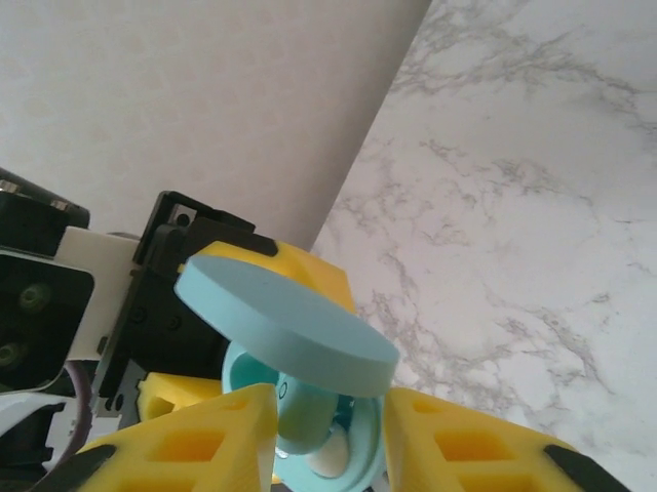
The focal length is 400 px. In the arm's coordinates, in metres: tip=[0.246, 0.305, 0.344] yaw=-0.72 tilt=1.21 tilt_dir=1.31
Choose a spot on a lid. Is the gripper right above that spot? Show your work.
Lid: at (282, 323)
Where the gripper would land: (334, 398)
Error right in the picture ≈ 0.015 m (measured parallel to the ground, though from here the point appears left of the landing spot)
Error up in the picture ≈ 0.009 m
Picture right, in the arm's axes = (cos(yaw), sin(yaw)) = (cos(-0.72), sin(-0.72)) = (0.752, -0.659)
Picture up, in the arm's axes = (-sin(yaw), cos(yaw)) = (0.659, 0.752)
Move = error right * picture right + error up * picture up = 0.015 * (0.752, -0.659) + 0.009 * (0.659, 0.752) = (0.017, -0.003) m
Goal = tip + move = (0.246, 0.305) + (0.017, -0.003) = (0.263, 0.302) m
Length of the move = sqrt(0.017^2 + (-0.003)^2) = 0.017 m
Lined up (within 0.02 m)? 0.017 < 0.02, so yes
